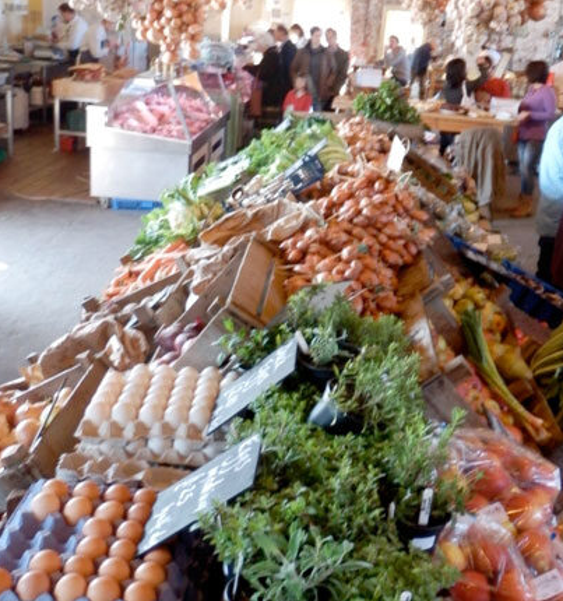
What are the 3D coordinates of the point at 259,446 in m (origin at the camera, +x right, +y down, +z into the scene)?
(-0.04, 0.28, 1.58)

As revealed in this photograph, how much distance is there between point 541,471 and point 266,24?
1905 centimetres

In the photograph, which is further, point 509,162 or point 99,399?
point 509,162

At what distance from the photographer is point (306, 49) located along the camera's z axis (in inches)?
495

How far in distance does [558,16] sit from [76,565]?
677 inches

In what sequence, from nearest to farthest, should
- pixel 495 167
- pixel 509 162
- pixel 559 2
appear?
pixel 495 167 → pixel 509 162 → pixel 559 2

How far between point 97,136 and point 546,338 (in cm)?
620

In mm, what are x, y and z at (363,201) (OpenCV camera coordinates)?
(362, -433, 3514)

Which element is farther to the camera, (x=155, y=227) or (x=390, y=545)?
(x=155, y=227)

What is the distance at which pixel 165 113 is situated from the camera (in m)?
8.65

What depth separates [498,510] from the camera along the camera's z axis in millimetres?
2064

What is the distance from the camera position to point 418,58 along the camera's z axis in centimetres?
1229

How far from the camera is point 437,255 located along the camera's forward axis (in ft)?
12.6

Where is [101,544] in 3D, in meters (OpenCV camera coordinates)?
(-0.36, 0.48, 1.67)

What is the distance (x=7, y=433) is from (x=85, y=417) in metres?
0.69

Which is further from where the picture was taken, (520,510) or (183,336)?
(183,336)

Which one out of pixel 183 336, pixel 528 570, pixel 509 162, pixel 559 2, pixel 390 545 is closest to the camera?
pixel 390 545

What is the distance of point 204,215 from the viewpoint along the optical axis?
4.76 metres

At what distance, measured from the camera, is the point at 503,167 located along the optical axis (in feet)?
28.4

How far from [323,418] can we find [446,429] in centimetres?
28

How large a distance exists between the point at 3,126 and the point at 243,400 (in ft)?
31.4

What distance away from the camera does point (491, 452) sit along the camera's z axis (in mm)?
2289

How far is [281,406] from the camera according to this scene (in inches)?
72.1
